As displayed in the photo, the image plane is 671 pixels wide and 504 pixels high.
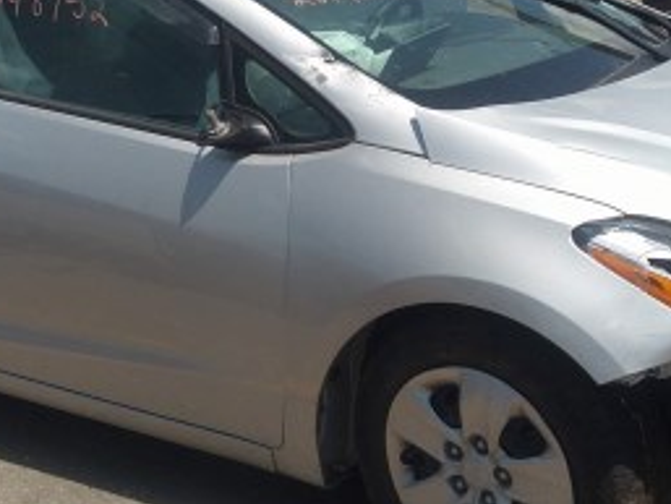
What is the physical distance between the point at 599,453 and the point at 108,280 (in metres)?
1.32

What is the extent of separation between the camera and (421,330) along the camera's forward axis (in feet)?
9.75

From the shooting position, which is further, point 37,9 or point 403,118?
point 37,9

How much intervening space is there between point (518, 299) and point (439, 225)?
248mm

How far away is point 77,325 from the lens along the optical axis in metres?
3.50

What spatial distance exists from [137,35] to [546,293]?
1323mm

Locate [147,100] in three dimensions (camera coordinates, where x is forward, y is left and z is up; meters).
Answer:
(3.37, 0.48, 0.38)

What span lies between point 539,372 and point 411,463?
46 centimetres

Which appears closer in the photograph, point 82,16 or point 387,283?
point 387,283

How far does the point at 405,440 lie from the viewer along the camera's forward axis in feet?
10.1

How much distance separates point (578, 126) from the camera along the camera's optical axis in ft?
9.92

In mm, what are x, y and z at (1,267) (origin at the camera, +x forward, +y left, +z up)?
(3588, 906, -42)

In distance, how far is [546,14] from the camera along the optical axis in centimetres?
393

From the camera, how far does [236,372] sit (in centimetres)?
325

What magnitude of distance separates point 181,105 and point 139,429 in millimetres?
884

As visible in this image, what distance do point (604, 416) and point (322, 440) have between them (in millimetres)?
744

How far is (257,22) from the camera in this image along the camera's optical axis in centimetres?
323

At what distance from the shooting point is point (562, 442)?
281 centimetres

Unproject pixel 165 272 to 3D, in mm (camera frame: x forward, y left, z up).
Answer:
(3275, 419, -51)

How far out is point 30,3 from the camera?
11.9 feet

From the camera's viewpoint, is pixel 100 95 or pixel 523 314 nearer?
pixel 523 314
